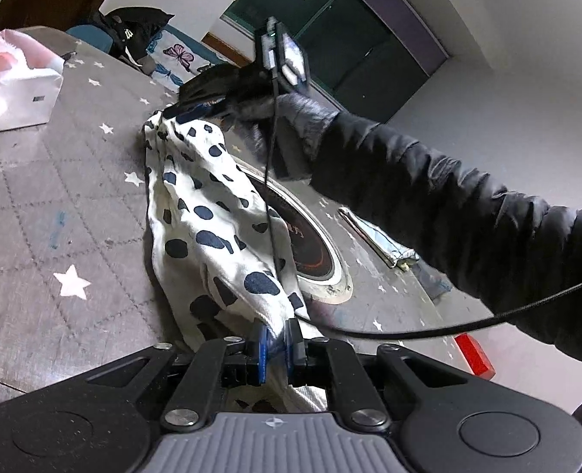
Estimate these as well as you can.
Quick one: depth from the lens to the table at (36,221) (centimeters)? 17.0 centimeters.
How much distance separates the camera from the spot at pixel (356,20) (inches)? 99.8 inches.
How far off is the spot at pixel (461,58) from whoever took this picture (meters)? 2.692 meters.
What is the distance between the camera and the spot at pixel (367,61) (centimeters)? 283.5 centimeters.
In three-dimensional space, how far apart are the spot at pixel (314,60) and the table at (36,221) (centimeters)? 307.5 centimeters.
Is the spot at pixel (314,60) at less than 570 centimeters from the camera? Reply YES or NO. YES.
